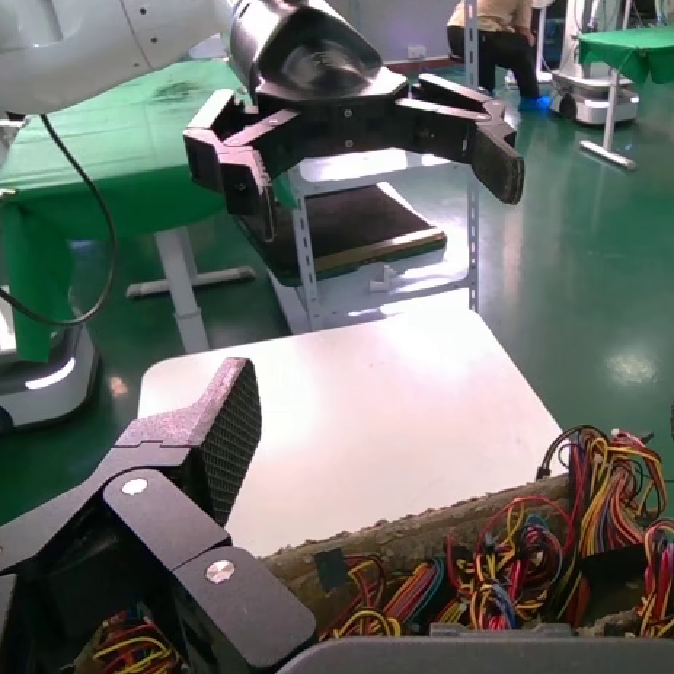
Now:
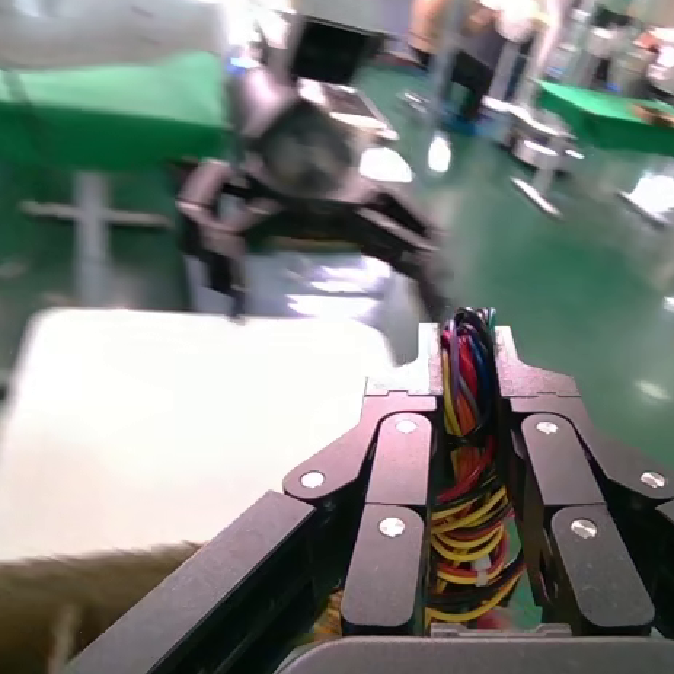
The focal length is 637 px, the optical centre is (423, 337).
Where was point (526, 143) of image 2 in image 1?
[585, 103]
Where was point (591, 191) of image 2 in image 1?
[665, 132]
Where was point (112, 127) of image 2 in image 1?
[175, 181]
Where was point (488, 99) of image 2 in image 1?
[536, 75]
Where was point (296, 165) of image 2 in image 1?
[310, 72]
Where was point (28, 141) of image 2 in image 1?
[105, 216]
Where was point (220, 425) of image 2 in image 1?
[334, 436]
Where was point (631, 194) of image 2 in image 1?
out of view
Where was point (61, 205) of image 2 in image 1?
[157, 280]
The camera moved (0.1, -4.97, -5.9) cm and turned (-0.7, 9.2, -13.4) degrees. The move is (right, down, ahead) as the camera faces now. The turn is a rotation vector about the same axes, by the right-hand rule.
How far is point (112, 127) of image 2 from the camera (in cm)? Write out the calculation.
Match in image 1: (175, 181)
Lens distortion: small
Without the rotation = (175, 181) rotated by (0.7, -9.2, 13.4) degrees = (97, 91)
Disparity in y = 91 − 127 = -36 px
Pixels from centre = 91 − 337 = -246 px
Depth = (focal length × move down − pixels from centre × move ahead) ÷ disparity = (637 × (-4.97) − (-246) × (-5.9)) ÷ (-36) = (-3165.89 − 1451.4) ÷ (-36) = -4617.29 ÷ (-36) = 128.3 cm
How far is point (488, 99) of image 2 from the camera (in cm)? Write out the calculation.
Match in image 1: (536, 75)
Lens distortion: small
Without the rotation = (536, 75) rotated by (0.7, -9.2, 13.4) degrees = (491, 93)
Disparity in y = 93 − 99 = -6 px, too small to triangulate
Depth by eye ≈ 486.7 cm
